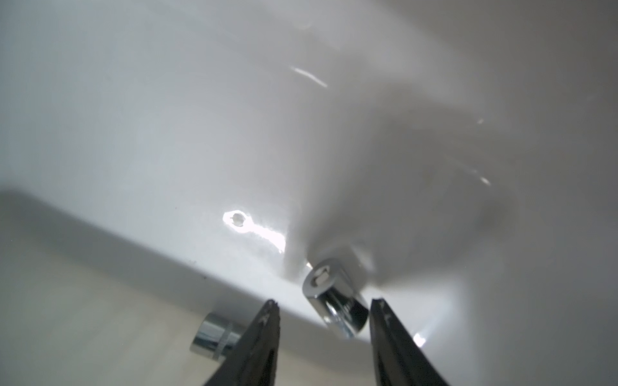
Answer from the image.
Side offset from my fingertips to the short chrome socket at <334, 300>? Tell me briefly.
Just about 0.7 cm to the right.
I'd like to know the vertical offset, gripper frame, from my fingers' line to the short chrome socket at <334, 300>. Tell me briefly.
Shift 0.5 cm up to line up.
